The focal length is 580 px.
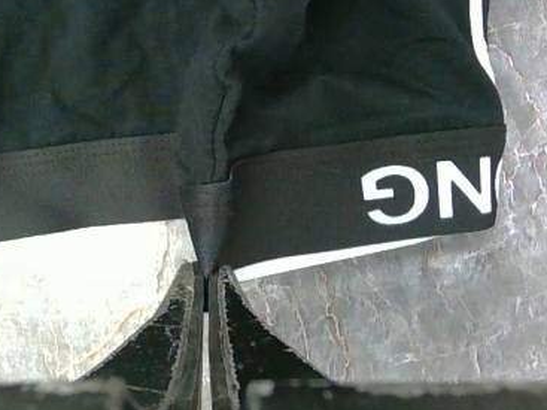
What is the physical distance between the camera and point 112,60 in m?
0.191

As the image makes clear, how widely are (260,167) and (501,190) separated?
3.92 inches

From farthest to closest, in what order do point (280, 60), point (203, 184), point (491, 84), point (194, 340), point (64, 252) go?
1. point (64, 252)
2. point (491, 84)
3. point (280, 60)
4. point (203, 184)
5. point (194, 340)

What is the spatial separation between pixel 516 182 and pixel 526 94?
0.101 ft

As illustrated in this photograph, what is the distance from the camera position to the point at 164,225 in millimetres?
206

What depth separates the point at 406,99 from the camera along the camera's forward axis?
0.566 ft

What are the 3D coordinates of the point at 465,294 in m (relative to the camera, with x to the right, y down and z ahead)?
(0.069, 0.032, 0.219)

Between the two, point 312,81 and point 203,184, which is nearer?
point 203,184

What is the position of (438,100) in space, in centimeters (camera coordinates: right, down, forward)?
(4.8, -3.0, 17.5)

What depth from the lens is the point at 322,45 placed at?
0.176 m

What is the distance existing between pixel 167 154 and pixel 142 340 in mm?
109

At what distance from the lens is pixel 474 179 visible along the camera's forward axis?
0.570ft

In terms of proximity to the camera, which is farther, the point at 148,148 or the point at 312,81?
the point at 148,148

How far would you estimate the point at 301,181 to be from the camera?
0.545ft

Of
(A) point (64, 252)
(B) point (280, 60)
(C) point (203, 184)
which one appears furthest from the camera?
(A) point (64, 252)

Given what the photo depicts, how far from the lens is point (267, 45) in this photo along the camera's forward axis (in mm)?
150

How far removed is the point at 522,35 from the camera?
209mm

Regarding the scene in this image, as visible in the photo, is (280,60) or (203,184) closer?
(203,184)

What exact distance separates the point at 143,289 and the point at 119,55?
0.083 meters

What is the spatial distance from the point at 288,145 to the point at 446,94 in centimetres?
5.0

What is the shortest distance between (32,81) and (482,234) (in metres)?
0.166

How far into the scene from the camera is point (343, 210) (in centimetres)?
16.9

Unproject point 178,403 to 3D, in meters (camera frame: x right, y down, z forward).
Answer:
(-0.011, 0.024, 0.069)
